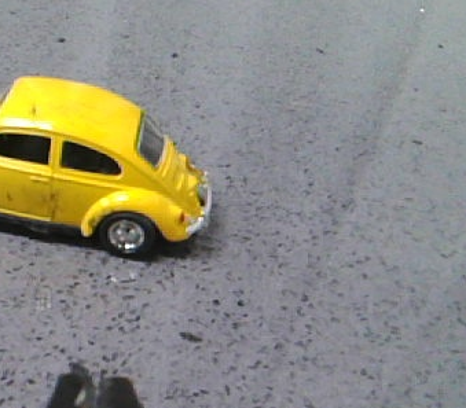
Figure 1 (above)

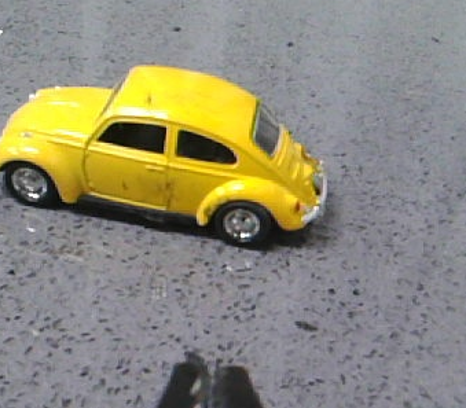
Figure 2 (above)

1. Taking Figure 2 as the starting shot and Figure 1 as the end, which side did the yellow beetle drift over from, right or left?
right
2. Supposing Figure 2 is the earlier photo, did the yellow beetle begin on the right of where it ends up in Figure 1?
yes
